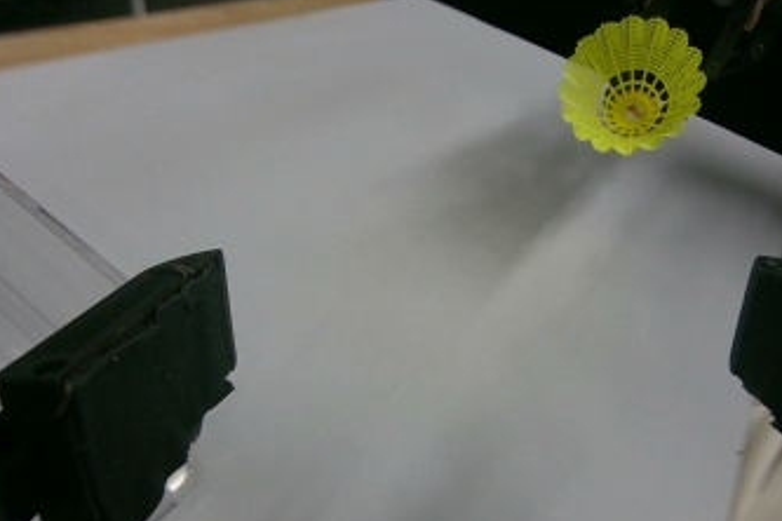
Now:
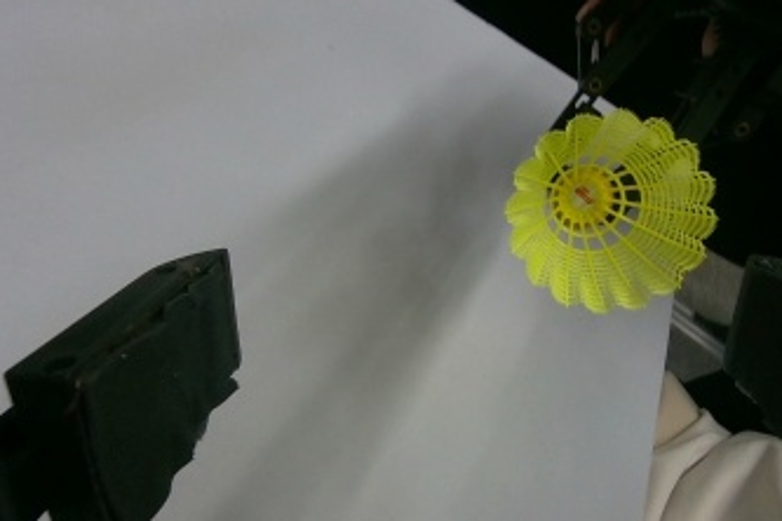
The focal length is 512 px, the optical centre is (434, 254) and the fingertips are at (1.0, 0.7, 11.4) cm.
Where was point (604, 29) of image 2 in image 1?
out of view
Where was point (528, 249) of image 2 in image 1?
[595, 139]
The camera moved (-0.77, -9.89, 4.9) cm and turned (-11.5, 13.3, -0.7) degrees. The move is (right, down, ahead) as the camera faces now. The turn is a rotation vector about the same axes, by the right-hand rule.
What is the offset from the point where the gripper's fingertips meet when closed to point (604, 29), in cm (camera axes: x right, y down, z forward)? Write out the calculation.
Match in image 1: out of view, so can't triangulate
Depth by eye: about 20.3 cm
Right of the camera = (x - centre x) * depth / focal length = (604 - 434) * 20.3 / 512 = 6.7 cm
Down from the camera = (y - centre y) * depth / focal length = (29 - 254) * 20.3 / 512 = -8.9 cm
From the fingertips = (right, down, depth) - fingertips = (6.7, -8.9, 20.3) - (1.0, 0.7, 11.4) = (5.7, -9.6, 8.9) cm
Between the fingers? no
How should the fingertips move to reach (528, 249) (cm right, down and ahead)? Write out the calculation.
Match in image 1: (595, 139)
Lens distortion: small
With the camera's turn undone = (595, 139) rotated by (11.5, -13.3, 0.7) degrees = (479, 34)
Parallax in y = 34 - 249 = -215 px
Pixels from centre = 34 - 254 = -220 px
Depth = (focal length * move down - pixels from centre * move ahead) / parallax = (512 * (-9.89) - (-220) * 4.9) / (-215) = (-5063.68 - (-1078)) / (-215) = -3985.68 / (-215) = 18.5 cm
Right of the camera = (x - centre x) * depth / focal length = (528 - 434) * 18.5 / 512 = 3.4 cm
Down from the camera = (y - centre y) * depth / focal length = (249 - 254) * 18.5 / 512 = -0.2 cm
From the fingertips = (right, down, depth) - fingertips = (3.4, -0.2, 18.5) - (1.0, 0.7, 11.4) = (2.4, -0.9, 7.1) cm
Between the fingers? no
